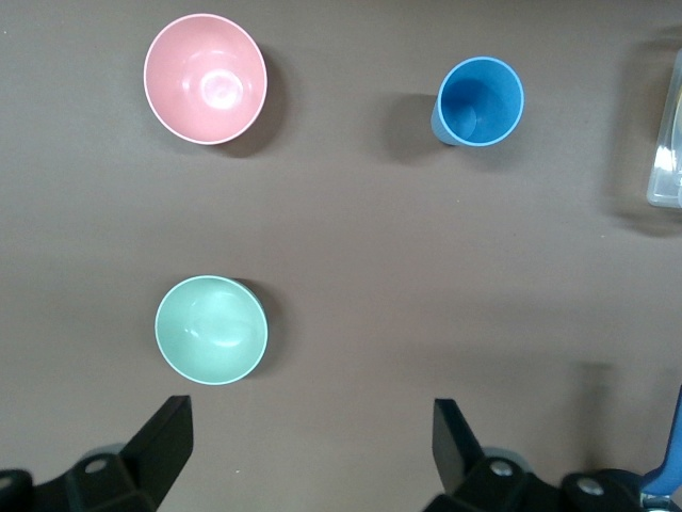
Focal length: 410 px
Calculate the distance from point (541, 344) to point (142, 211). Report lengths in centimeters. Round it. Tell me briefly. Answer: Around 54 cm.
Give me the direct distance from point (126, 37) to point (665, 58). Report lengths in centimeters. Round it. Tell me briefly. Answer: Looks like 64 cm.
Tell me how far into the scene point (578, 241) sits, measured from the camera. Report lengths in centimeters. Round it. Tell me briefly. Answer: That's 52 cm.
Estimate the true distance between point (578, 241) and point (612, 288). Report lengths in centimeters. Round it. Tell me briefly. Answer: Close to 8 cm.
